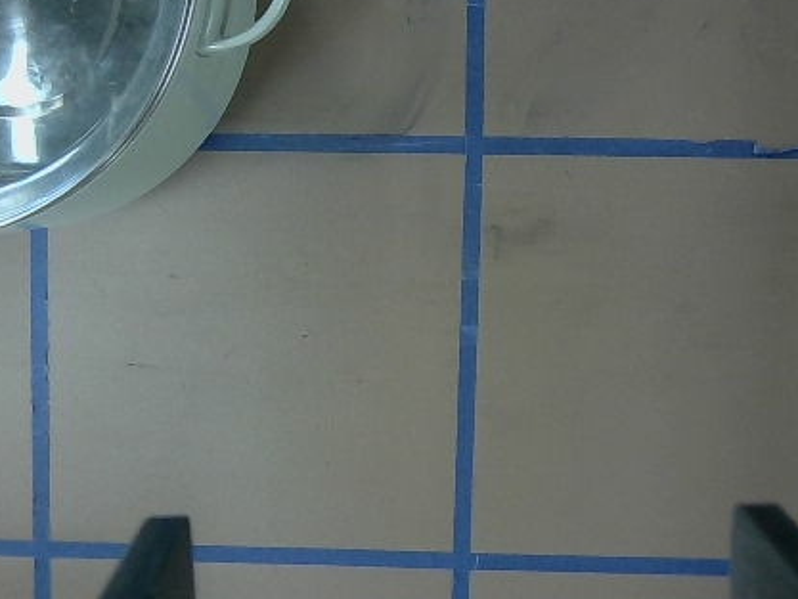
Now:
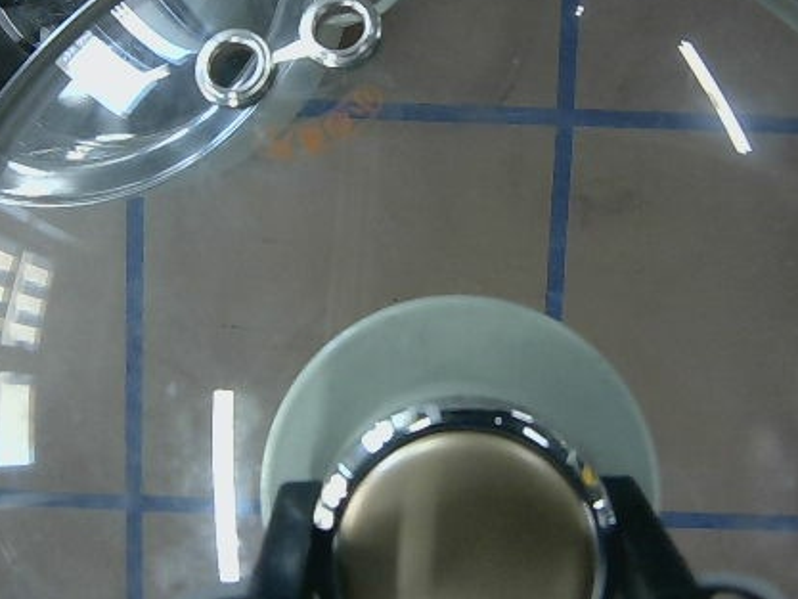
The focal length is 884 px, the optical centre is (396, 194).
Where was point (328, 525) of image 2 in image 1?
moved
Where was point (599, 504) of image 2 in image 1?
moved
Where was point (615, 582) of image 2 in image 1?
on the gripper
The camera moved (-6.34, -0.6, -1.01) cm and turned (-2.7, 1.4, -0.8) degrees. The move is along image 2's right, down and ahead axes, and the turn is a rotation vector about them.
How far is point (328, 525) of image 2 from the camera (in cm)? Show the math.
Match in image 1: it moved, so can't triangulate
Depth by eye ≈ 13.4 cm
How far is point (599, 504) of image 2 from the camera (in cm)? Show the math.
Match in image 1: it moved, so can't triangulate
Depth by eye ≈ 13.0 cm
